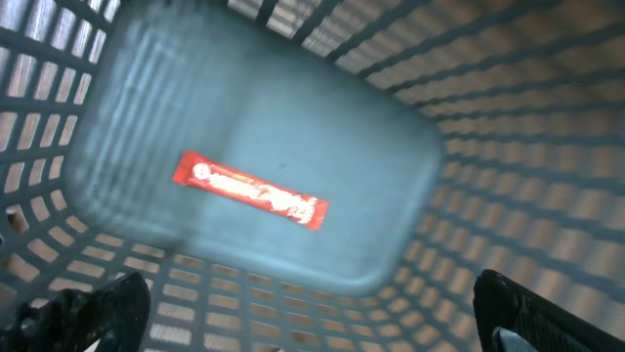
From the wrist camera, does the red sachet near 202,174 show up left or right of the gripper?
left

How far is the red sachet near 202,174 beyond where the jaws currently end, along the gripper axis in centimeters? Leave out the unit.
20.4

